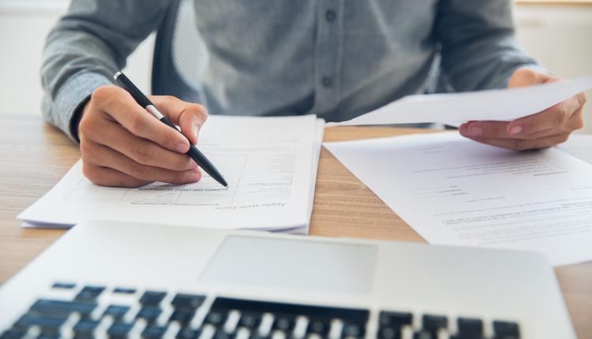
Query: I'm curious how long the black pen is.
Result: Around 0.125 m
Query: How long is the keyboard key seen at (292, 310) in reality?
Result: Around 0.087 m
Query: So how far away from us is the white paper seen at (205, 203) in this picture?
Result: Around 0.609 m
